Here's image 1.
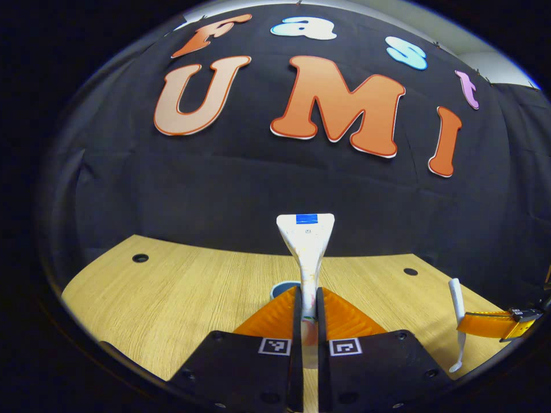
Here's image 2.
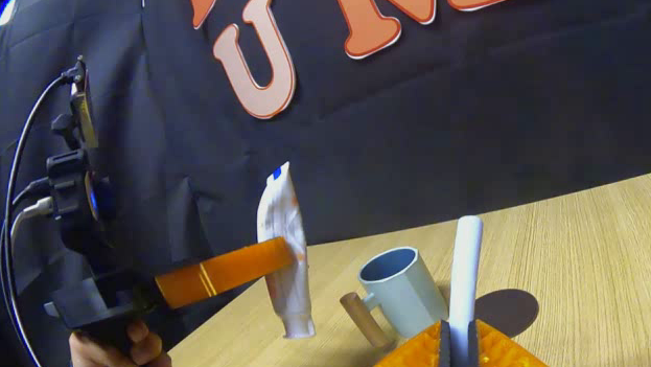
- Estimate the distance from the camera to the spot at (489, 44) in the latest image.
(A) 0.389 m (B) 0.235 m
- (A) 0.389 m
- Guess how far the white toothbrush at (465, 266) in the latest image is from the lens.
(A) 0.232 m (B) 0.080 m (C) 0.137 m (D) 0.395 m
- (C) 0.137 m
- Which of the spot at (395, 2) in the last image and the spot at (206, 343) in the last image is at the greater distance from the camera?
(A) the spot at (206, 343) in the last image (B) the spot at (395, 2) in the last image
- (A) the spot at (206, 343) in the last image
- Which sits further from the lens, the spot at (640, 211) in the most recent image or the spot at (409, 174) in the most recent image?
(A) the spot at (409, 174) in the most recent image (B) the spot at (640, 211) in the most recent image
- (A) the spot at (409, 174) in the most recent image
